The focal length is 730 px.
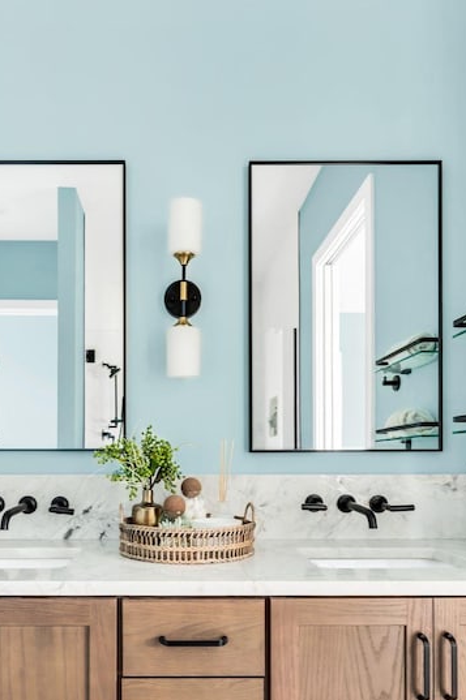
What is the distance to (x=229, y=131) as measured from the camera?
2371 millimetres

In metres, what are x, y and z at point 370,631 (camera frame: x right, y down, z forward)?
(0.29, 0.60, 1.50)

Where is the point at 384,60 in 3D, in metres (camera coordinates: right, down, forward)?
(0.46, -0.87, 2.44)

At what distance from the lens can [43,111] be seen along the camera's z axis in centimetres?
234

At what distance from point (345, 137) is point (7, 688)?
185 cm

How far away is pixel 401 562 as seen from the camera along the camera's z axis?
201 centimetres

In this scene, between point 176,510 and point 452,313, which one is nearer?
point 176,510

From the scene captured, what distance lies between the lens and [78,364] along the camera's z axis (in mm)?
2214

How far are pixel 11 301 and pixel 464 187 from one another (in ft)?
4.73

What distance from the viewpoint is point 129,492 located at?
1.96 metres

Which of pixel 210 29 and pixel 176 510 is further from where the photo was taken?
pixel 210 29

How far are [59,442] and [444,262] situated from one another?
4.33 ft

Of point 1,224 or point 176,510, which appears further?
point 1,224

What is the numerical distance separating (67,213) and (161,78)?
1.66 ft

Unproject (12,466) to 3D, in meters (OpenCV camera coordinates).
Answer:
(-0.68, 0.36, 2.17)

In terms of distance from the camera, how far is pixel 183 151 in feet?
7.72

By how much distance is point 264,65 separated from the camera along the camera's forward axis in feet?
7.90

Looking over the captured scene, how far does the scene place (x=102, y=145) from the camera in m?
2.34

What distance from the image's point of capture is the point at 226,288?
7.55 ft

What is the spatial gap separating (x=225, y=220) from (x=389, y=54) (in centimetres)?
72

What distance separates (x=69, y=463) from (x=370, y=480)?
0.92 m
